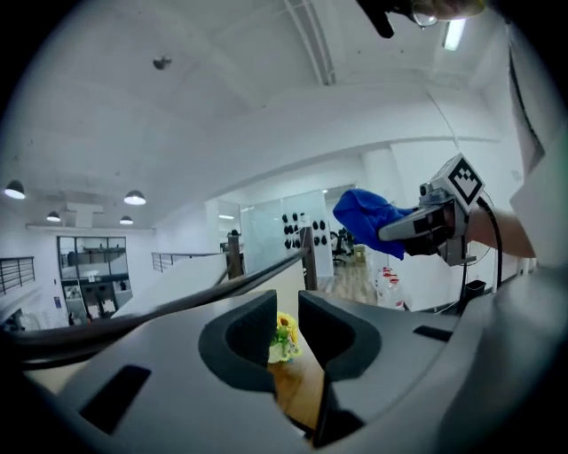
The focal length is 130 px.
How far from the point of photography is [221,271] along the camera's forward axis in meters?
2.111

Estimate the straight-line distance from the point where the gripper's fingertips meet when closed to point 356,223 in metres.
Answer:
0.150

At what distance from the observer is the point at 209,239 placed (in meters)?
2.853

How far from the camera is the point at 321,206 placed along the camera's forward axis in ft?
11.349

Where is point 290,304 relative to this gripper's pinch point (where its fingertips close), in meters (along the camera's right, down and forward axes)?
(0.027, 0.477, 0.695)

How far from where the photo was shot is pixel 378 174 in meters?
2.031

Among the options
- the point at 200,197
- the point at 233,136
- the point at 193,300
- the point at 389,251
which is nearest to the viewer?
the point at 389,251

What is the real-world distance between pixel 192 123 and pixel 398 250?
3.299 metres

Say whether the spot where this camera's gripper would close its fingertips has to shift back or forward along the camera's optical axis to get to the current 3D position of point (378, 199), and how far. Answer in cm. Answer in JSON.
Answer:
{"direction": "forward", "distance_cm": 7.8}

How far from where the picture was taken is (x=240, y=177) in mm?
2065

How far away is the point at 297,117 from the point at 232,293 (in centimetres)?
227.3

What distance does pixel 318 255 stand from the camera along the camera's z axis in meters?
3.455

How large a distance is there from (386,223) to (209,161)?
10.150 feet

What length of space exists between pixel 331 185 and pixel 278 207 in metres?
1.616

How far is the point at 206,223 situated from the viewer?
2.846 meters

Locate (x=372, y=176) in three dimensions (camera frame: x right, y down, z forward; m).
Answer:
(1.858, -1.027, 2.470)

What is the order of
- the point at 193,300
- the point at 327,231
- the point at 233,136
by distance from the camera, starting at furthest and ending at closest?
1. the point at 327,231
2. the point at 233,136
3. the point at 193,300

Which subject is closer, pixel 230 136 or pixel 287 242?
pixel 230 136

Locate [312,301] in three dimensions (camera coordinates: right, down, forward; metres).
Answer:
(0.018, 0.050, 0.078)

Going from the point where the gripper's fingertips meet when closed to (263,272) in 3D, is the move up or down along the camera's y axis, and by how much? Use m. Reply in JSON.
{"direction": "down", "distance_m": 0.206}

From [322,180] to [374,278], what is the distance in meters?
2.622

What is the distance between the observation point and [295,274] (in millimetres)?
950

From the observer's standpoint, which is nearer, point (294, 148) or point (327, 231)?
point (294, 148)

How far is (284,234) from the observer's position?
147.74 inches

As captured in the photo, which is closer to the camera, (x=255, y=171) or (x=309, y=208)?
(x=255, y=171)

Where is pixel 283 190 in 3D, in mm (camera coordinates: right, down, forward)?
(-53, -999, 3764)

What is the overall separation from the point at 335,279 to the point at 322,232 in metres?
1.237
